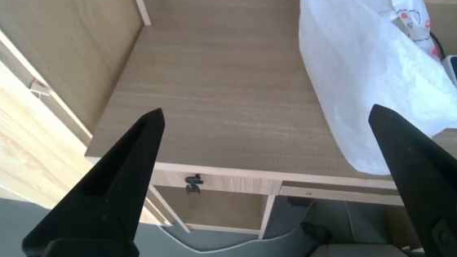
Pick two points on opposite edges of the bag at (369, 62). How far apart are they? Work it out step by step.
Actual span ≈ 20.2 cm
Endpoints: (314, 88), (428, 35)
Span in the image = √((428 - 314)² + (88 - 35)²) = 126 px
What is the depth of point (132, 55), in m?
0.54
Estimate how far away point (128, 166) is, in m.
0.09
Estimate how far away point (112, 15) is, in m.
0.49
